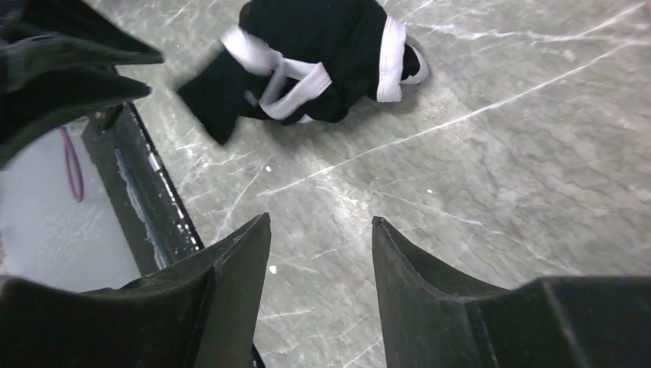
**Is the point at column 257, row 129 in front of the point at column 139, row 50, as seen from the camera?**
No.

**How far apart are the point at column 257, row 129 and the point at column 256, row 108 in real space, point to point, in inches? Roughly is fine.**
3

**I want to know how far the point at column 190, row 303 is from the camera. Report lengths in inches. Roughly is fine.**
3

